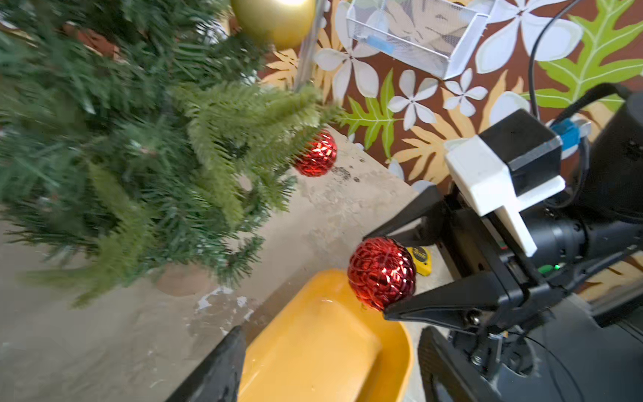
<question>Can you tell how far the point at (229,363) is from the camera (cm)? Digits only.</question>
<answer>8.1</answer>
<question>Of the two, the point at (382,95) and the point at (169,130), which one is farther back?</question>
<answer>point at (382,95)</answer>
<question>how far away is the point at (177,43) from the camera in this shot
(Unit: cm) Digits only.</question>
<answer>17.9</answer>
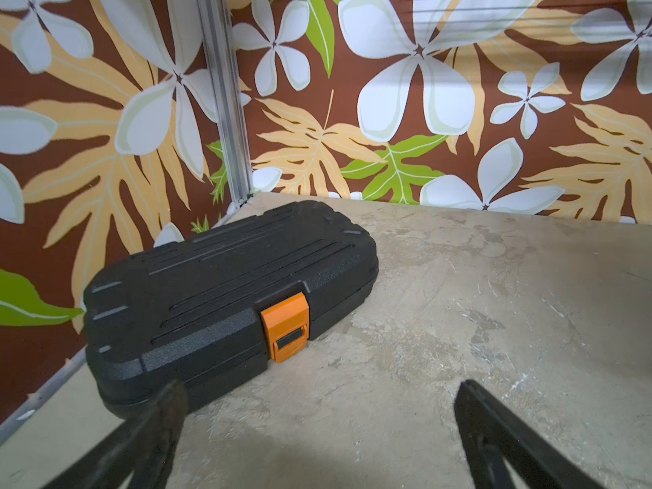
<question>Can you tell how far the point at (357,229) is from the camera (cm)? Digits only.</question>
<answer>28.7</answer>
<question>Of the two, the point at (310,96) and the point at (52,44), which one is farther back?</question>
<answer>point at (310,96)</answer>
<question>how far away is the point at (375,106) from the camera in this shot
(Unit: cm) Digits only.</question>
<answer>46.2</answer>
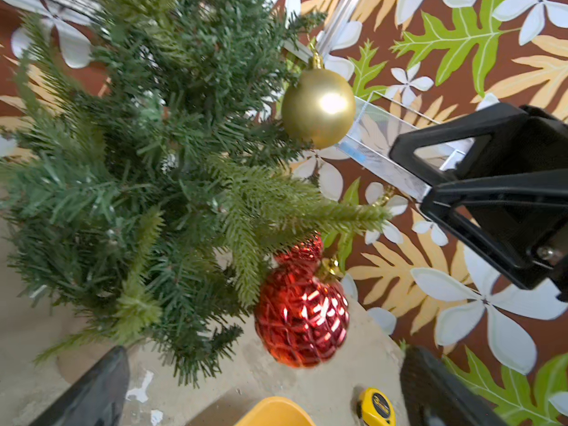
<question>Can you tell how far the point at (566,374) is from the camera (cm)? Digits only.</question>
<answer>61.3</answer>
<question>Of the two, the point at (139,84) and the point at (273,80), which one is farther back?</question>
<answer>point at (273,80)</answer>
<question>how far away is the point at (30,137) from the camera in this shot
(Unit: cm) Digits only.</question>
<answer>20.5</answer>
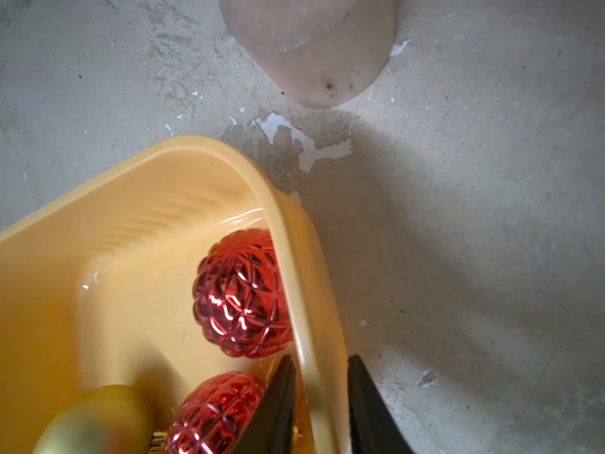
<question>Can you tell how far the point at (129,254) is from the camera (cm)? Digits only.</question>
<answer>19.4</answer>
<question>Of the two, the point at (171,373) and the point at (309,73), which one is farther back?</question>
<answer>point at (171,373)</answer>
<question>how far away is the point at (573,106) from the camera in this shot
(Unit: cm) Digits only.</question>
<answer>10.1</answer>
